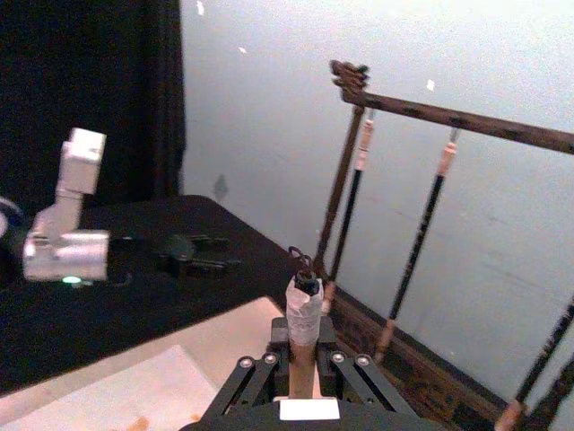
How far does the camera sit from pixel <567, 104>? Roughly is fine.
About 15 inches
In terms of distance to the camera, which is greater: pixel <572, 142> or pixel <126, 386>?
Pixel <126, 386>
Pick the farther one: pixel <366, 215> or pixel <244, 246>.
Pixel <244, 246>
Camera-to-pixel <370, 184> range? Roughly is fine.
About 22 inches
Say the depth of pixel <195, 224>. Roughly is fine.
About 31 inches
Pixel <126, 386> from pixel <244, 246>, distance? Roughly is fine.
About 15 inches
